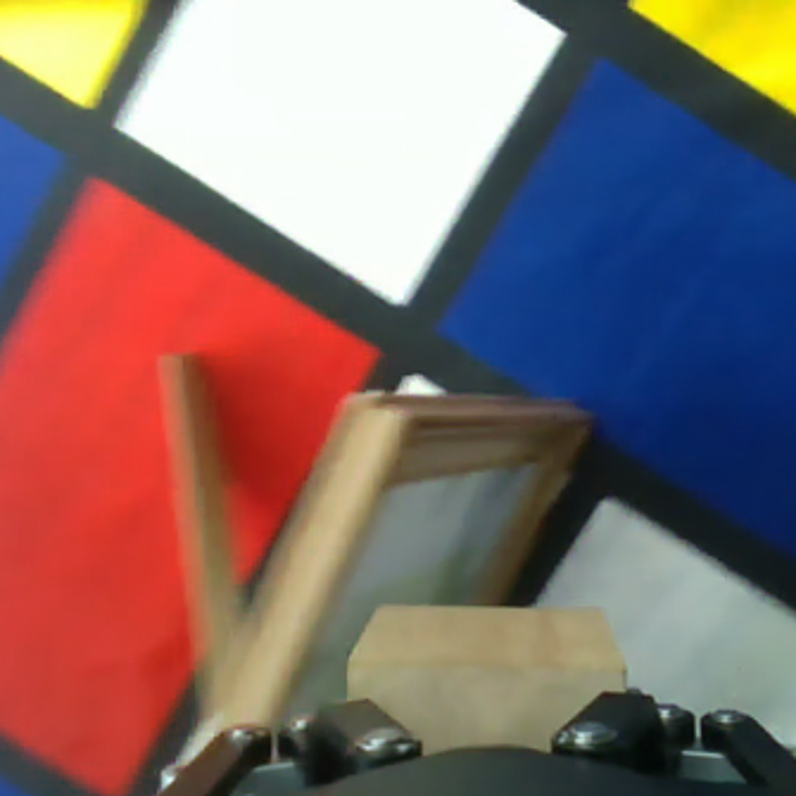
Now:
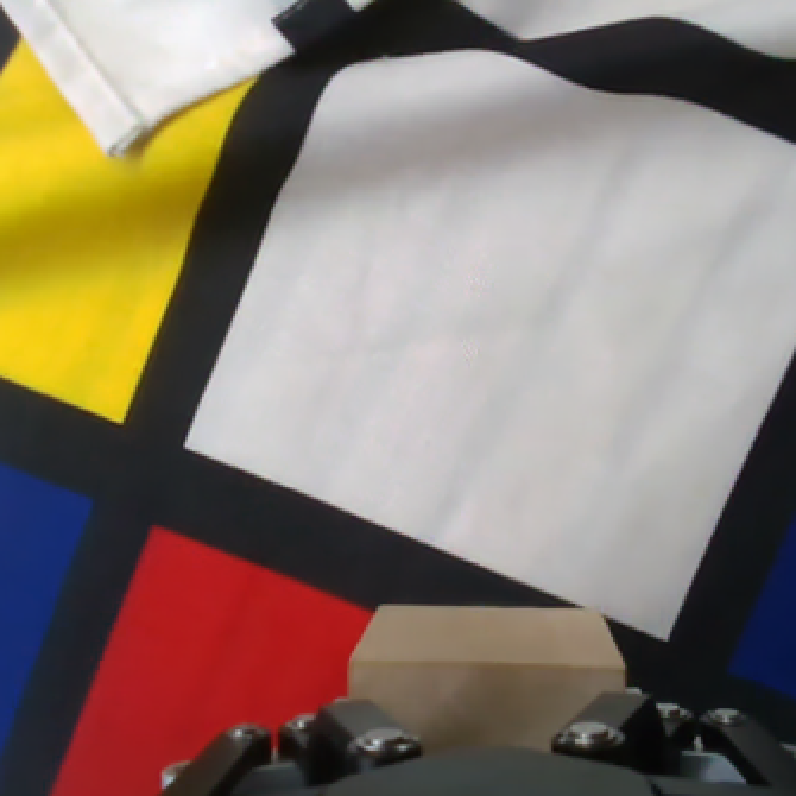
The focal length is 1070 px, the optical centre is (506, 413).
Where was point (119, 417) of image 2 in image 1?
[90, 104]
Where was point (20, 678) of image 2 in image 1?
[0, 257]
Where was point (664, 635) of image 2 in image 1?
[398, 302]
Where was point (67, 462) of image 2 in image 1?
[51, 125]
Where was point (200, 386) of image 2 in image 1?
[139, 92]
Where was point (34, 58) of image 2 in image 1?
out of view
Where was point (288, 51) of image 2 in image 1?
out of view
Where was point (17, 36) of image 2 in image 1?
out of view
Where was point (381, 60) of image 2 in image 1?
out of view
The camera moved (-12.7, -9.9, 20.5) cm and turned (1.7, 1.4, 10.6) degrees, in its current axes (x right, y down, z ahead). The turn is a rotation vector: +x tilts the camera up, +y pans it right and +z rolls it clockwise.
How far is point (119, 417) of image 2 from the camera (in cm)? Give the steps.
Match in image 1: (90, 104)
Lens distortion: small
Without the rotation = (90, 104) rotated by (-1.7, -1.4, -10.6) degrees = (16, 219)
Parallax in y = 219 - 417 = -198 px
Pixels from centre = 219 - 413 = -194 px
Depth = (focal length * move down - pixels from centre * move ahead) / parallax = (1070 * (-9.9) - (-194) * 20.5) / (-198) = (-10593 - (-3977)) / (-198) = -6616 / (-198) = 33.4 cm
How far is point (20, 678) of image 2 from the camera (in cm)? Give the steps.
Match in image 1: (0, 257)
Lens distortion: small
Without the rotation = (0, 257) rotated by (-1.7, -1.4, -10.6) degrees = (-48, 386)
Parallax in y = 386 - 678 = -292 px
Pixels from centre = 386 - 413 = -27 px
Depth = (focal length * move down - pixels from centre * move ahead) / parallax = (1070 * (-9.9) - (-27) * 20.5) / (-292) = (-10593 - (-553.5)) / (-292) = -10039.5 / (-292) = 34.4 cm
